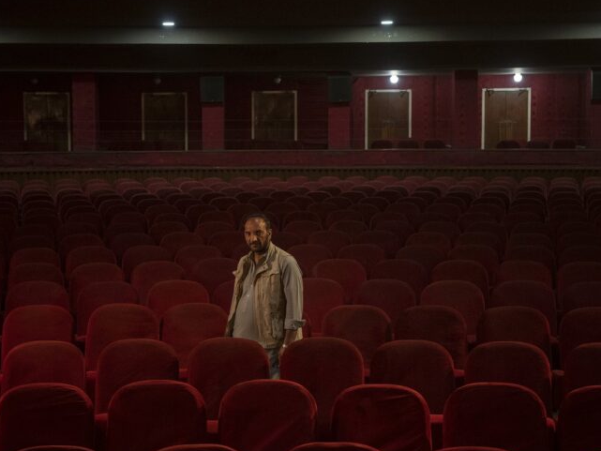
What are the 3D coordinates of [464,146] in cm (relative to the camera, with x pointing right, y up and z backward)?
(434, 209, -2493)

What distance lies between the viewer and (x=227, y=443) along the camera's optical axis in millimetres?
5362

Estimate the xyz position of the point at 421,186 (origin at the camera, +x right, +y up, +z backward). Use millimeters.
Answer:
(2321, 759, -18103)

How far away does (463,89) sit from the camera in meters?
24.8

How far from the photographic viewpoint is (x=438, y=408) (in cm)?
640

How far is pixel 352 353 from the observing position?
250 inches

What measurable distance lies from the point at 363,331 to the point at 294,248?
10.2 feet

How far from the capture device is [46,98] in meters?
26.5

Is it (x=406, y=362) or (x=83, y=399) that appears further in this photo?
(x=406, y=362)

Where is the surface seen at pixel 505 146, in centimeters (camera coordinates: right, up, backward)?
(522, 201, -2404)

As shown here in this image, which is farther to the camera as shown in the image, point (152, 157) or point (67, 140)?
point (67, 140)

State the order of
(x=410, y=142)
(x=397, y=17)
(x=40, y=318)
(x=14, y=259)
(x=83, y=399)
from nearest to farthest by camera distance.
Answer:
1. (x=83, y=399)
2. (x=40, y=318)
3. (x=14, y=259)
4. (x=397, y=17)
5. (x=410, y=142)

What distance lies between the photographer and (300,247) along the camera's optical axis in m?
10.6

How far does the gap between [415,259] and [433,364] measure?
4.14 meters

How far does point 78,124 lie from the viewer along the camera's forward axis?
24.6 meters

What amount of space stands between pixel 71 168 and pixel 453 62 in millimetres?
9959

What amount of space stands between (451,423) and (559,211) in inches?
340

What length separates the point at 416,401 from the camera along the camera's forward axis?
5.37m

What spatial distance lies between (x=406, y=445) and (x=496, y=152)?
17.8 meters

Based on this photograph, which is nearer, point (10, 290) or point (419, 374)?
point (419, 374)

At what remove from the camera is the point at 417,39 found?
2107 centimetres

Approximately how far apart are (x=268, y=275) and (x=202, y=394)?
954mm

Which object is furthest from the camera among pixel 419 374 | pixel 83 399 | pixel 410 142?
pixel 410 142
